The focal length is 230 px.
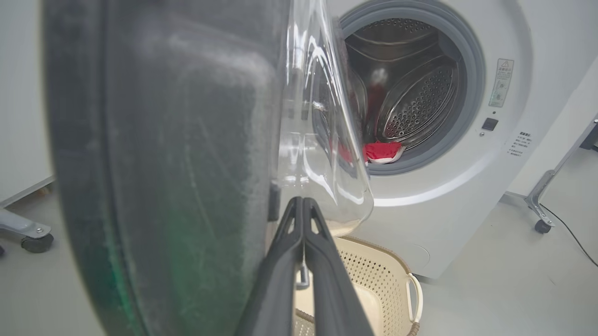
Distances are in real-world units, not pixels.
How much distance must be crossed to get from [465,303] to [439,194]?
13.50 inches

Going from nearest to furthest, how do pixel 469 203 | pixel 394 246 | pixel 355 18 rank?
pixel 355 18 < pixel 469 203 < pixel 394 246

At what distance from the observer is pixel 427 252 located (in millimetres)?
525

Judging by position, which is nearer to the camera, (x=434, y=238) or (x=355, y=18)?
(x=355, y=18)

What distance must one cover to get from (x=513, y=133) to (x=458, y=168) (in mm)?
100

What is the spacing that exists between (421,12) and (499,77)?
0.514 feet

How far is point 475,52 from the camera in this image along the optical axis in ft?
1.106

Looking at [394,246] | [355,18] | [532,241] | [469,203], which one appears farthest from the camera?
[532,241]

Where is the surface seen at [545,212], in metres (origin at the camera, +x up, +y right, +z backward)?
(-0.220, 1.089, -0.963)

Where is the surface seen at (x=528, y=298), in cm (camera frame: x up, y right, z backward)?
(-37.5, 63.2, -59.3)

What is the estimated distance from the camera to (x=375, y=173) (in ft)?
1.550

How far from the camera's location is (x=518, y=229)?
2.758 ft

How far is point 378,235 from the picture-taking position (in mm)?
531

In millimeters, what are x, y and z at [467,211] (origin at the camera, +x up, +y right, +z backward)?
(-97, 336, -452)

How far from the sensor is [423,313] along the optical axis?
0.522 meters

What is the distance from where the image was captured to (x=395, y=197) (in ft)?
1.596

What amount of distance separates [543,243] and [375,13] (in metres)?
1.037

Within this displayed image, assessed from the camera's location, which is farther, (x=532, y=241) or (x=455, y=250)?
(x=532, y=241)

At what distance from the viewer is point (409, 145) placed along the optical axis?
477 mm

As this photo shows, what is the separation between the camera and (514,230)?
0.832 meters

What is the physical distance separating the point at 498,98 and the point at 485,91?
21 mm

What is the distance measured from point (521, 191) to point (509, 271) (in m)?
0.467

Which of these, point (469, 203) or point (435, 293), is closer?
point (469, 203)
